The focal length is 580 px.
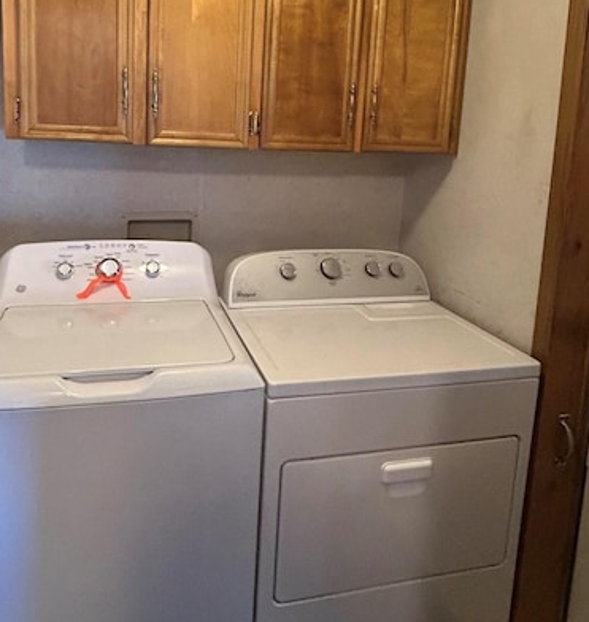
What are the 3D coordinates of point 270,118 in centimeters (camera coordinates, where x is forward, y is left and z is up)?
(173, 7, 59)

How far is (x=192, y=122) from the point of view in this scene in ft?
5.48

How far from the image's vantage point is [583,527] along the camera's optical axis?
1816 mm

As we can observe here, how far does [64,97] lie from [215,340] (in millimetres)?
799

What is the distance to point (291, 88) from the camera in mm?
1731

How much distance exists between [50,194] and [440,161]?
1378 millimetres

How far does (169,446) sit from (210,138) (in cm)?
91

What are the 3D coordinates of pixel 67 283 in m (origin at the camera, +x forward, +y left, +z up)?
(1.73, 0.69, 0.09)

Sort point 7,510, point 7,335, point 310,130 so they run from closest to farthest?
point 7,510 < point 7,335 < point 310,130

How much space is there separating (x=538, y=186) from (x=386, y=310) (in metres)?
0.61

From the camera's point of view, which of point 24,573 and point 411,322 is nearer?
point 24,573

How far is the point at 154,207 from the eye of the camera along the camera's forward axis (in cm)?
205

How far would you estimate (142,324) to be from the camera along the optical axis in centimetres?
159

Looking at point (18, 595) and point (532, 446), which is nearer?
point (18, 595)

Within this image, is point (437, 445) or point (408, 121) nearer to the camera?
point (437, 445)

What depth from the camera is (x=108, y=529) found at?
131 cm

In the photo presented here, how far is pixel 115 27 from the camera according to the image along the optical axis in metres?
1.52

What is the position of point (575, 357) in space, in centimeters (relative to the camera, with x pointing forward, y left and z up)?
(168, -76, -12)

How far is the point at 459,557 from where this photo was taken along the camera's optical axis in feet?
5.53

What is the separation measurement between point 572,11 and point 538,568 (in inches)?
60.6

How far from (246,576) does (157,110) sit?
49.6 inches

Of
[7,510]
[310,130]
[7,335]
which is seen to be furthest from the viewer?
[310,130]

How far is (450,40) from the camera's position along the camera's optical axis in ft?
6.05
